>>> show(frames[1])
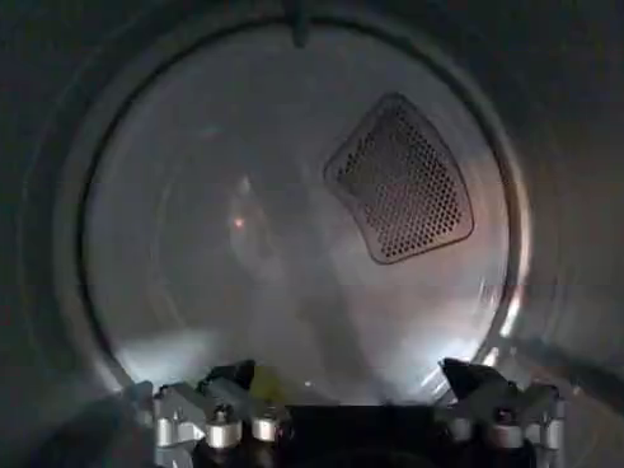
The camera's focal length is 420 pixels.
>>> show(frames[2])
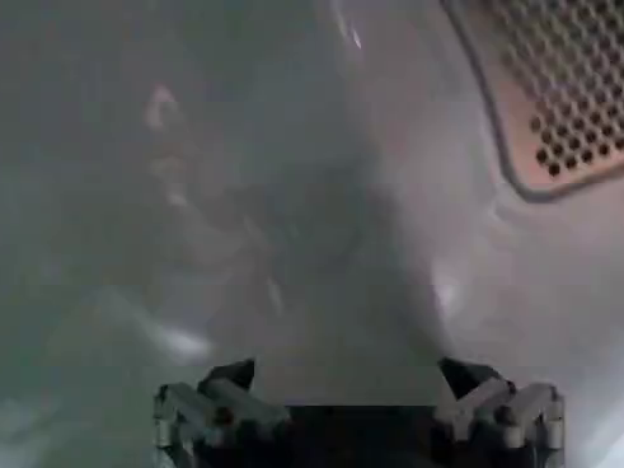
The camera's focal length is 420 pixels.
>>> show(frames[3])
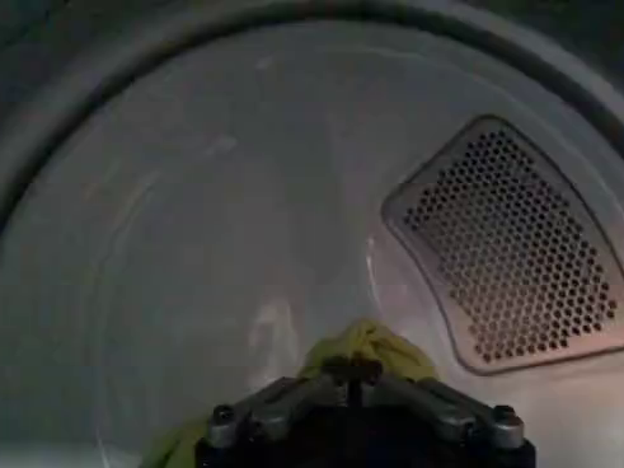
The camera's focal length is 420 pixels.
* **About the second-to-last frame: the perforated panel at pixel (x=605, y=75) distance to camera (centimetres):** 21
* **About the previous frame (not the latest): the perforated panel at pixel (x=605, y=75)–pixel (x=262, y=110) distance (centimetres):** 17
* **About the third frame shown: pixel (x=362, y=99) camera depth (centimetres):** 41
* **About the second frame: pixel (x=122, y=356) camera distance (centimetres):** 20
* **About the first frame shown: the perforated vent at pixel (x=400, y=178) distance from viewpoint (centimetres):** 62
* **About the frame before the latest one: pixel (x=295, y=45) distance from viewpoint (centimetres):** 19
